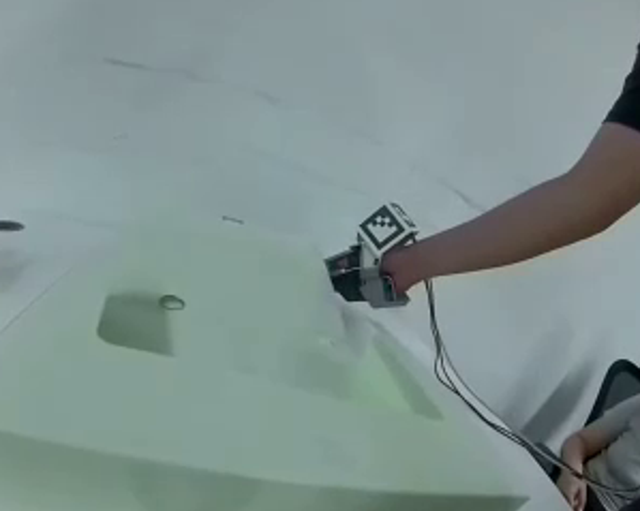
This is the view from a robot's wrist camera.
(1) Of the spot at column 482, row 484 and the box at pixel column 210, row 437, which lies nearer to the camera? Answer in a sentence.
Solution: Of the spot at column 482, row 484 and the box at pixel column 210, row 437, the shallower in depth is the box at pixel column 210, row 437.
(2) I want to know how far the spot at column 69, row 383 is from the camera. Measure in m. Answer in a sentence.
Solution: The spot at column 69, row 383 lies at roughly 0.096 metres from the camera.
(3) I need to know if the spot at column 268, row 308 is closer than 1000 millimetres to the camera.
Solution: Yes.
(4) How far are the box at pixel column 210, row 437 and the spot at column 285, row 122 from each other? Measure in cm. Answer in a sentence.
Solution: Between the box at pixel column 210, row 437 and the spot at column 285, row 122, the distance is 61.4 centimetres.
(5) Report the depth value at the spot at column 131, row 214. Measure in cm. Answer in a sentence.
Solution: The z-distance from the camera to the spot at column 131, row 214 is 57.1 centimetres.
